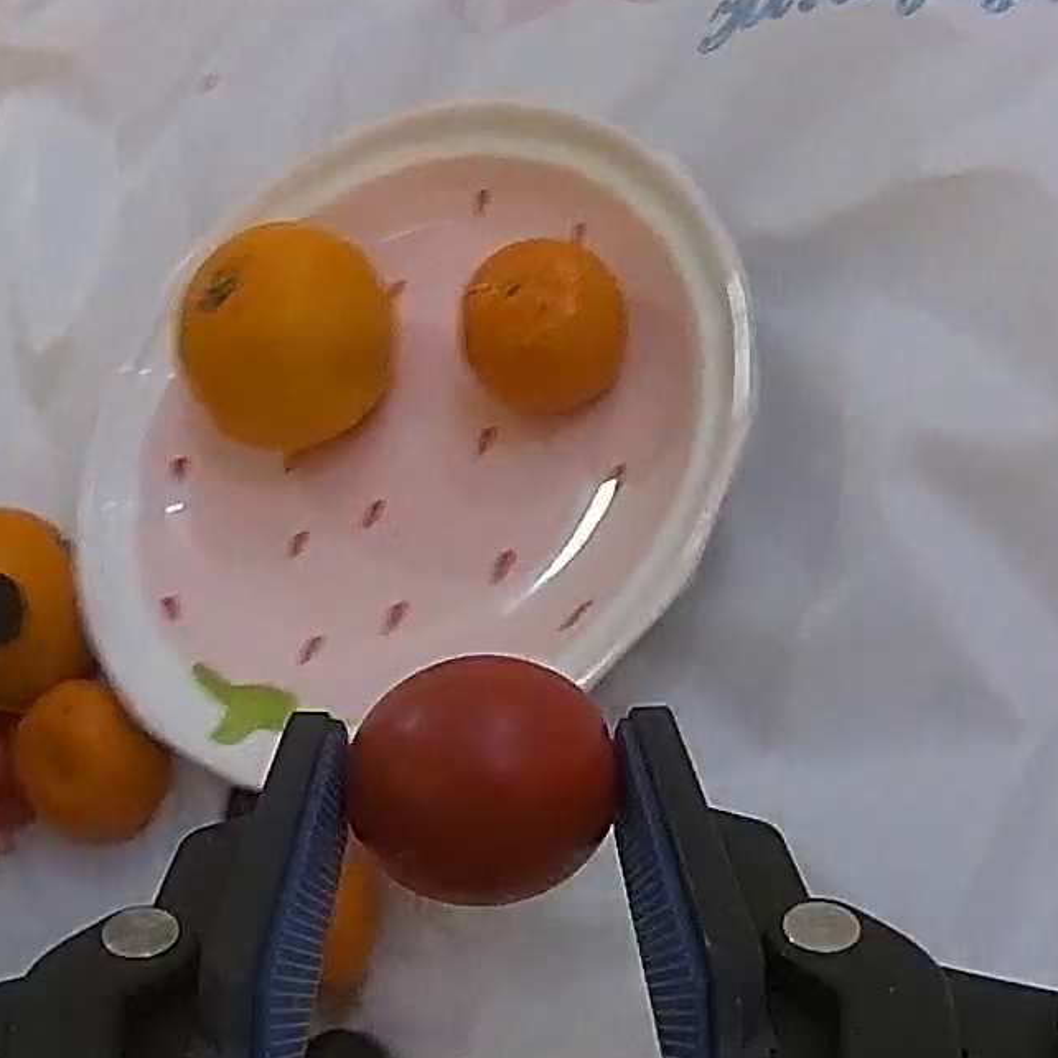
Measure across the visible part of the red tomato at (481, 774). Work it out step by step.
Actual size: about 2.9 cm
Edge pixels: (481, 656), (481, 903)
Size in the image = 903 - 656 = 247 px
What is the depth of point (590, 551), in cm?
23.8
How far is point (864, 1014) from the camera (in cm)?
6.4
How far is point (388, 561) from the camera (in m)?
0.266
